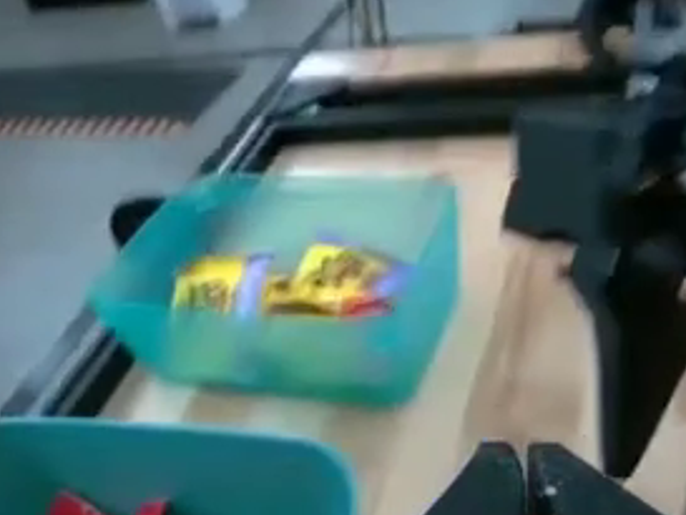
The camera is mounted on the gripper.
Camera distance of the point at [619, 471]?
28.0 cm.
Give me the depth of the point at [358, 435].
41.6 cm.
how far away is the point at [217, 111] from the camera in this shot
298.8 cm.
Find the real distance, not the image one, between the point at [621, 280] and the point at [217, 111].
281.3 cm.
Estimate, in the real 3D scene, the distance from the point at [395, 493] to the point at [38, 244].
233.2 cm.
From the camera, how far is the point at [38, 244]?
252.5 cm.
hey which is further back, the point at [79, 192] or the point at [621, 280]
The point at [79, 192].
